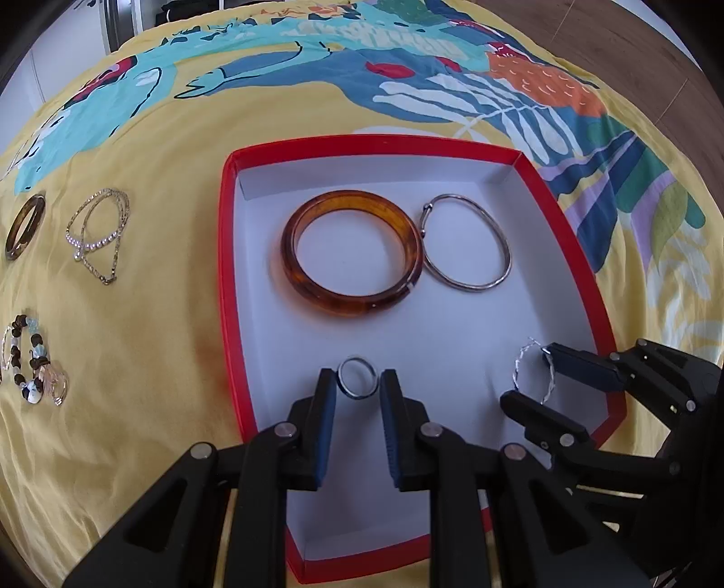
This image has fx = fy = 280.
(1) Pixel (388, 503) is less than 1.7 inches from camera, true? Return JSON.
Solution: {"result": false}
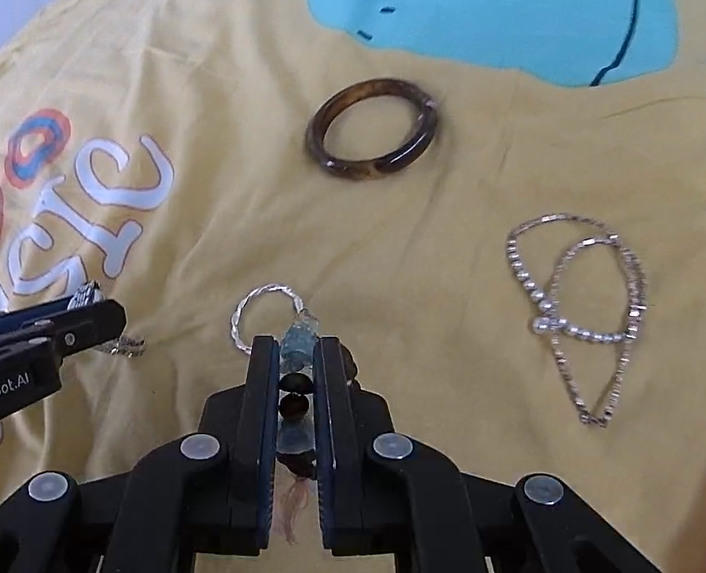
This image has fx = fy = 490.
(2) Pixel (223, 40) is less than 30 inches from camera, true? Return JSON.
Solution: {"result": true}
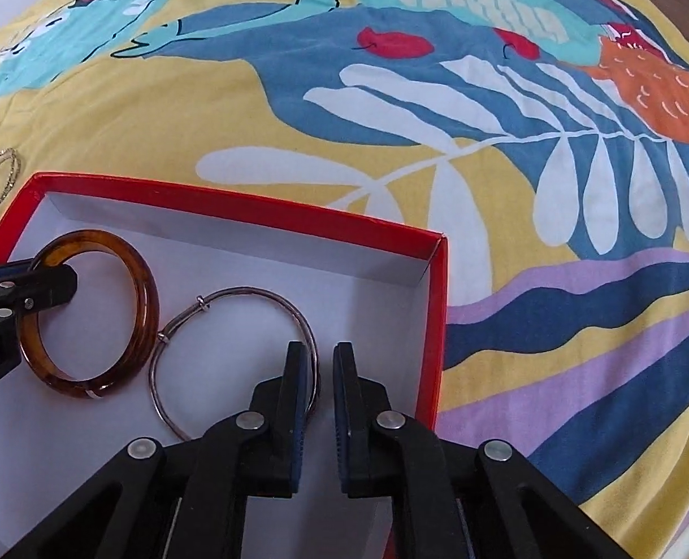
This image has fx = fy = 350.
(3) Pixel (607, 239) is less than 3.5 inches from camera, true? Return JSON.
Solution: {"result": false}
